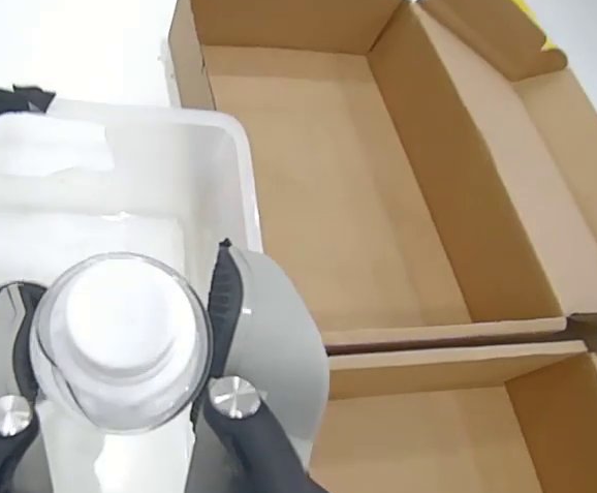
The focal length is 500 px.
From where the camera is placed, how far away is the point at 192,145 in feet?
1.00

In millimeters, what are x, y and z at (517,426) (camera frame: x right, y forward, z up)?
(155, 398, -130)

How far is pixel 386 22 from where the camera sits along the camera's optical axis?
51.5 centimetres

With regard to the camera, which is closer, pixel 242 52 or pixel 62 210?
pixel 62 210

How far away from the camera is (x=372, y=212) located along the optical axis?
0.44 metres

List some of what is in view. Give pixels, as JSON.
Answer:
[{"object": "clear plastic tray", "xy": [75, 120]}]

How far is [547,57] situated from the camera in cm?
62.3

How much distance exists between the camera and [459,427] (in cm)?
37.6

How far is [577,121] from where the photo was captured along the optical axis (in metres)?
0.61

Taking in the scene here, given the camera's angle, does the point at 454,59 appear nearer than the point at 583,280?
No

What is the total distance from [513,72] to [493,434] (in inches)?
16.12

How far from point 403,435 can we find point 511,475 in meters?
0.09

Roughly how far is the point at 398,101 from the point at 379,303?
0.20m

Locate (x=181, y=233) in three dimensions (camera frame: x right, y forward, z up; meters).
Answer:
(-0.085, 0.360, 0.011)

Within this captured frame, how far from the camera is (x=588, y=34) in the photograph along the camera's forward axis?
238.7 cm

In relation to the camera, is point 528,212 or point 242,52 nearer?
point 528,212

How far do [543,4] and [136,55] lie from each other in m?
2.37

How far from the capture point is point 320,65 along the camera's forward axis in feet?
1.67
